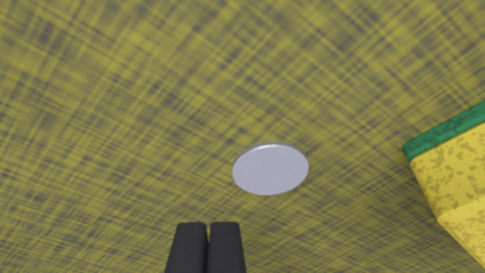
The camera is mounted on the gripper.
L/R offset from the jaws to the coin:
right 2 centimeters
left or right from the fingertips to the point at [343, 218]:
right
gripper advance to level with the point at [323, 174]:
3 centimeters
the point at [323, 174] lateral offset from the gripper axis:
right 4 centimeters
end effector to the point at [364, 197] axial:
3 centimeters
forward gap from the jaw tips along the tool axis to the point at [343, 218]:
3 centimeters
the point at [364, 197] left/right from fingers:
right 6 centimeters
